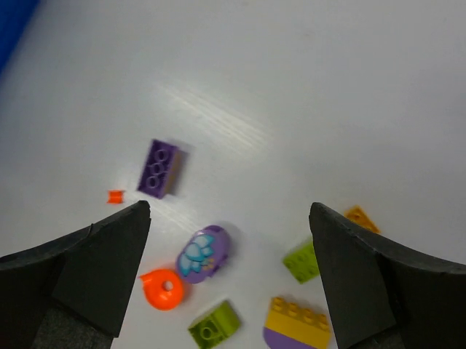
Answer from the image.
Which sits closer to the frame's left border: the green brick seen at (215,326) or the yellow-and-purple brick seen at (297,323)? -> the green brick
Looking from the camera, where would a wedge on the purple brick seen at (158,168) stop it from drifting sideways into the yellow-and-purple brick seen at (297,323), left or right? -> right
If I push the purple brick seen at (158,168) from its right side, will it move away from the centre or toward the centre of the photo? -> away from the centre
Ranking the objects by how close they appear to the image's bottom edge, closest first, does the yellow-and-purple brick seen at (297,323) rank above the purple brick seen at (158,168)? -> yes
